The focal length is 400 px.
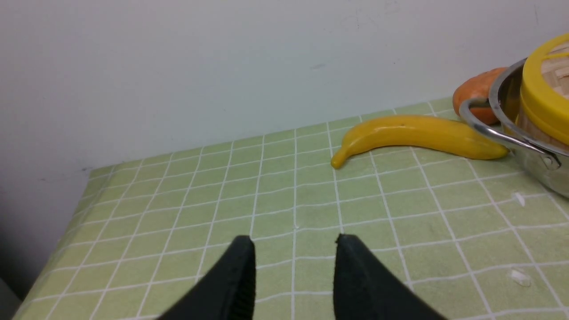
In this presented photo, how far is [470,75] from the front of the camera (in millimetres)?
538

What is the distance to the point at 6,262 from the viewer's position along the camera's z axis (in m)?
0.72

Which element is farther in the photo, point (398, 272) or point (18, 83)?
point (18, 83)

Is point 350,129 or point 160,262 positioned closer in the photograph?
point 160,262

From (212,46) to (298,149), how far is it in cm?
17.3

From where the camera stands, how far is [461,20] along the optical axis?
0.49 meters

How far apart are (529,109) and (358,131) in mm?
180

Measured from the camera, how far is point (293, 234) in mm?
390

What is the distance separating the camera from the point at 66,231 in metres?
0.48

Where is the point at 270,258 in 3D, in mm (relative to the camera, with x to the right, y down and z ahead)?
(-14, 86, 370)

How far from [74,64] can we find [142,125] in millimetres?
114

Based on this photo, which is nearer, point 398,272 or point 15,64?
point 398,272

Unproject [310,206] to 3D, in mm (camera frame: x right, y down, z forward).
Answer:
(25, 44, 420)

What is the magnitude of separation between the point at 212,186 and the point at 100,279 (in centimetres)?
16.1

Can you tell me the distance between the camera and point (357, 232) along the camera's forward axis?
37.3 cm

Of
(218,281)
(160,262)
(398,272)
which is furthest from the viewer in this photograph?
(160,262)

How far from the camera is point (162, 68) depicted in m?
0.53

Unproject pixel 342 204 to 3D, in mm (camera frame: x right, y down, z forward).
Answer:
(57, 40, 413)

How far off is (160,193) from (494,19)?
0.47 m

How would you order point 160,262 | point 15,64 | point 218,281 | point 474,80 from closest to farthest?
point 218,281 → point 160,262 → point 474,80 → point 15,64

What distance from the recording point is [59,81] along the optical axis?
537 mm

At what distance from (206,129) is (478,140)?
354 mm

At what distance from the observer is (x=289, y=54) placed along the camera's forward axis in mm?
522
